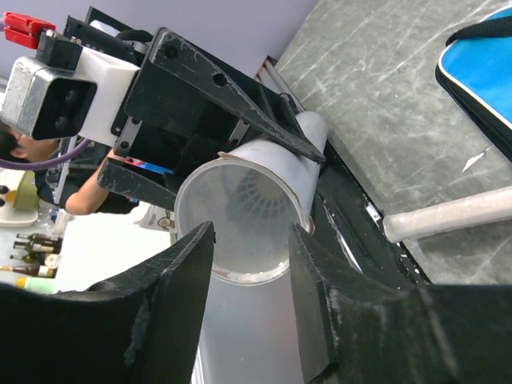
What is the distance that the fingertips are from the long white tube at (490, 207)? Give it in m. Leave out the unit.
=> 0.237
